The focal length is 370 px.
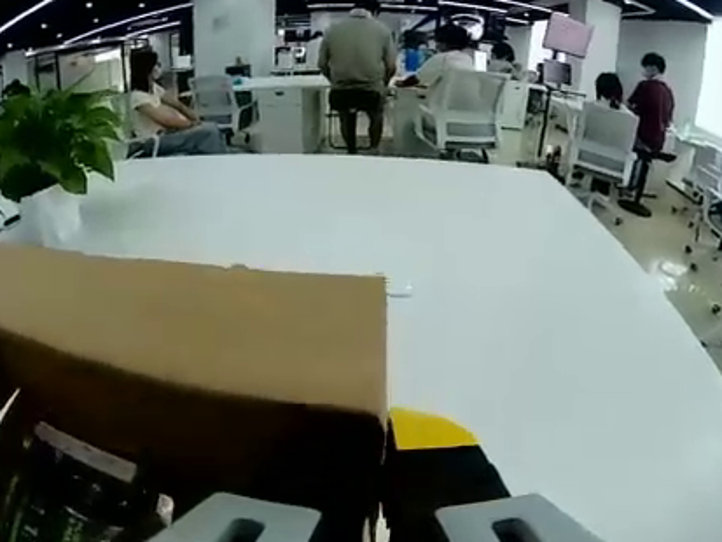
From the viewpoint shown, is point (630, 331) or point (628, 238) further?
point (628, 238)

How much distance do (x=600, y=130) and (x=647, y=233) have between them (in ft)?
3.497

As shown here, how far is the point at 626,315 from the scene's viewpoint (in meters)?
0.435

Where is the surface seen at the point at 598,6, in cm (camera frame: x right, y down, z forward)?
(384.7, -412.9, 379.4)

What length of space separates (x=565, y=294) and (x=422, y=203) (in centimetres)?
35.2

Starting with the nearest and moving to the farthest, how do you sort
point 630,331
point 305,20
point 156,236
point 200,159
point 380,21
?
point 630,331, point 156,236, point 200,159, point 380,21, point 305,20

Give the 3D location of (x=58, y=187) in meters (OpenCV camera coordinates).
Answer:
(-0.578, -0.145, 0.513)

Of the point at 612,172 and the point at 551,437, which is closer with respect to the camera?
the point at 551,437

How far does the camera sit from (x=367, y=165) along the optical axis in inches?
36.82

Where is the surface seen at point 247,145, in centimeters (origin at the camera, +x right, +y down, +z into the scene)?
(-110.6, -120.0, 330.7)

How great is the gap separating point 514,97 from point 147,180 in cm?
526.5

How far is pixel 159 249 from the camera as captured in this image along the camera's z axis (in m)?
0.562

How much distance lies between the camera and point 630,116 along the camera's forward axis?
199.3 centimetres

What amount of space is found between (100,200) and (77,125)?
1.004 ft

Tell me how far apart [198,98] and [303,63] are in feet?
8.725

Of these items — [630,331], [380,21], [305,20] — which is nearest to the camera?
[630,331]

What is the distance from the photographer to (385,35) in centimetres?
224.5

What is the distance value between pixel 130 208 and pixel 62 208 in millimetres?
175

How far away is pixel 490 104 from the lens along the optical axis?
7.229ft

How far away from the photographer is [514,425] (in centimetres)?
31.1

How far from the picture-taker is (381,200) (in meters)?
0.741

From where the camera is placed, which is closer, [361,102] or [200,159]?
[200,159]

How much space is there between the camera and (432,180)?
0.848m
